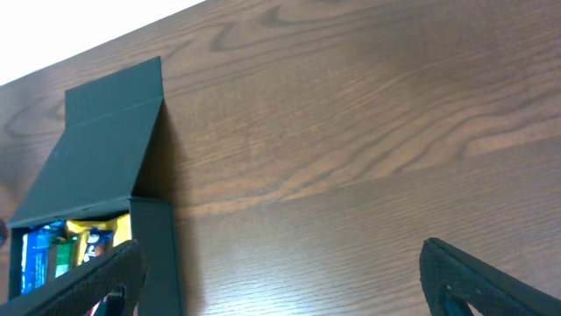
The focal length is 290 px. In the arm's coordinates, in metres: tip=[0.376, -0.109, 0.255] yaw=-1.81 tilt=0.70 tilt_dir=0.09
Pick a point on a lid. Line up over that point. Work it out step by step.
Lid: at (86, 178)
Going straight down, the gripper lands at: (336, 233)
Error right in the picture: about -0.325 m
Error up in the picture: about 0.067 m
Picture right, in the arm's axes = (cos(yaw), sin(yaw)) = (cos(-1.81), sin(-1.81)) = (-0.237, -0.972)
Picture up, in the arm's axes = (-sin(yaw), cos(yaw)) = (0.972, -0.237)
Move = error right * picture right + error up * picture up = -0.325 * (-0.237, -0.972) + 0.067 * (0.972, -0.237) = (0.142, 0.300) m
Target = tip + move = (0.376, -0.109) + (0.142, 0.300) = (0.518, 0.191) m
Length of the move = sqrt(0.142^2 + 0.300^2) = 0.332 m
Lined up before moving (within 0.02 m)? 0.332 >= 0.02, so no
